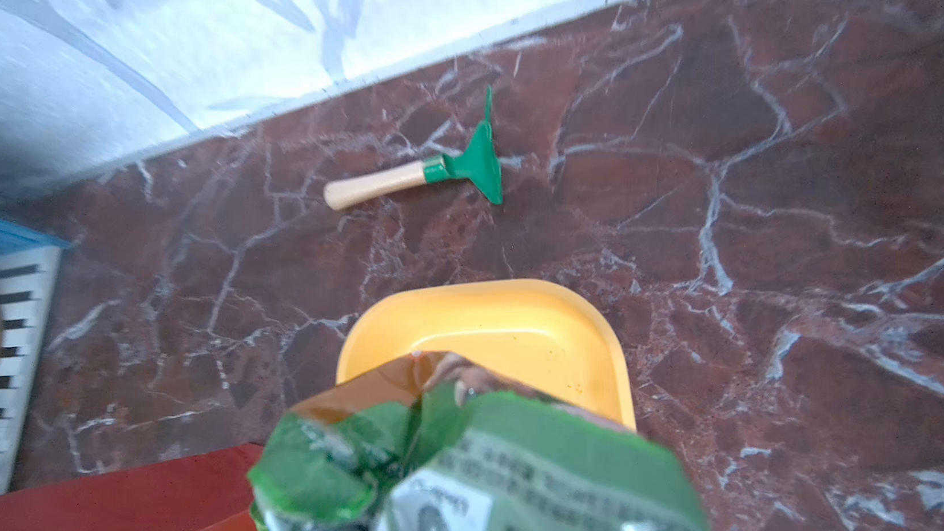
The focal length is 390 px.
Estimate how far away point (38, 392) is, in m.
0.438
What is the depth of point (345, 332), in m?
0.325
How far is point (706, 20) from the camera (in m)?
0.284
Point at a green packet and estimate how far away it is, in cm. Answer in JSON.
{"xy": [482, 518], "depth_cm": 5.7}
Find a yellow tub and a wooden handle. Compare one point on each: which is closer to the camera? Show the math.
Yellow tub: pixel (525, 327), depth ≈ 26.6 cm
Wooden handle: pixel (345, 191), depth ≈ 32.9 cm
Compare the depths: 26.6 < 32.9
Closer: yellow tub
